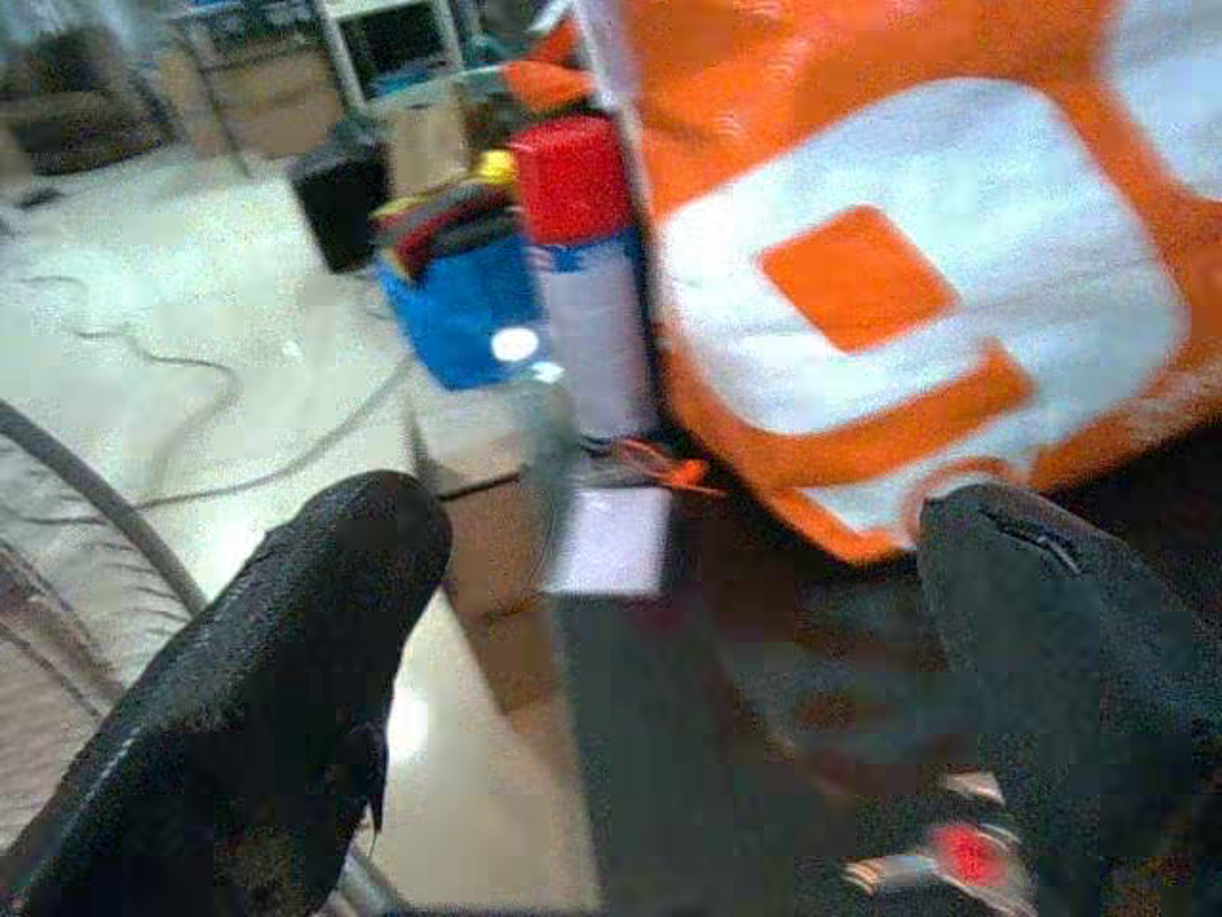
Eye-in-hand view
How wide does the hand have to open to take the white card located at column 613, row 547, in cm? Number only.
6.6
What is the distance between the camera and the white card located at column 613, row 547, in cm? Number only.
43.9
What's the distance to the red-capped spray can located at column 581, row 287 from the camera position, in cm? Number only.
43.3
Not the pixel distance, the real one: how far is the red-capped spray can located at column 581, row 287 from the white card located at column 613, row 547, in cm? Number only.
14.7
